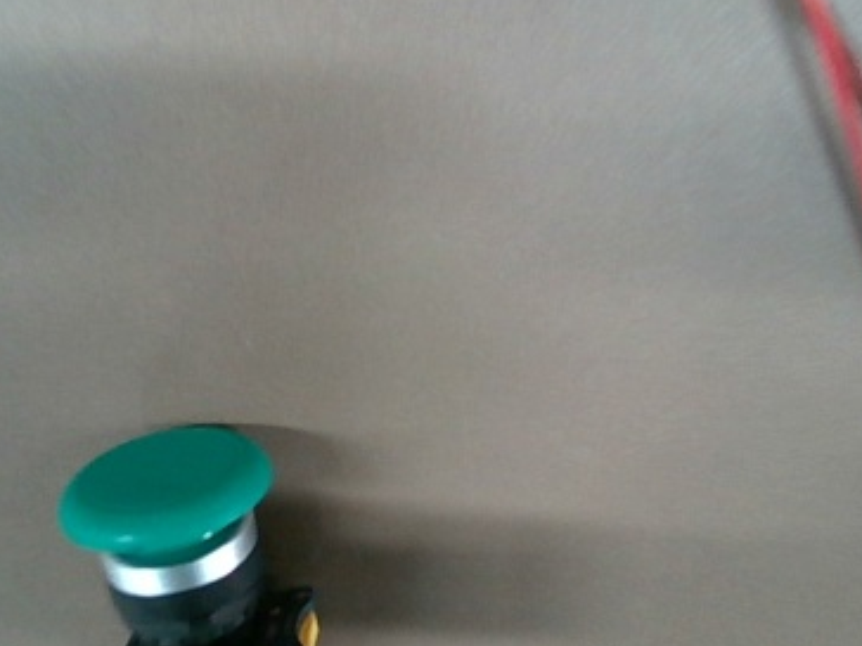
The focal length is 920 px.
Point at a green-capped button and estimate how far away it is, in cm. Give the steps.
Position in the image: (157, 500)
Endpoints: (62, 528), (271, 468)
Size in pixels = sqrt((271 - 62)^2 + (528 - 468)^2) = 217 px
Real size: about 3.8 cm
Distance = focal length * real size / size in pixels = 920 * 3.8 / 217 = 16.1 cm
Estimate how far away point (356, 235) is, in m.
0.171
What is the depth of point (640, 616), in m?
0.190
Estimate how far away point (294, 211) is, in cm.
17.1
